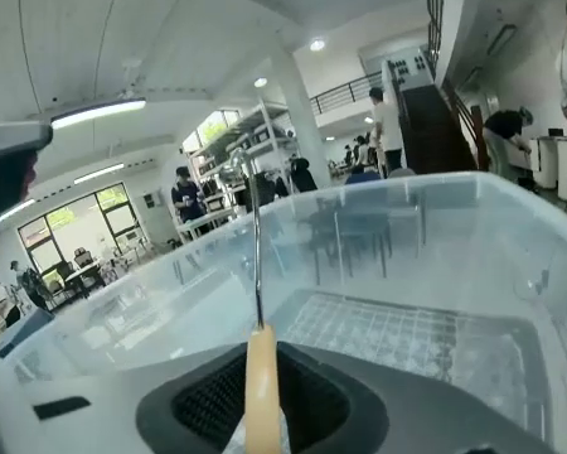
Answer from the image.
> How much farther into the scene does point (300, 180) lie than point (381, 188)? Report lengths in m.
From the viewpoint, point (300, 180) is farther than point (381, 188) by approximately 1.79m.
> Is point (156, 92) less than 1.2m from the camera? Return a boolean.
False
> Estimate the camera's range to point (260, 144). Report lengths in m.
The photo places point (260, 144) at a depth of 2.27m.
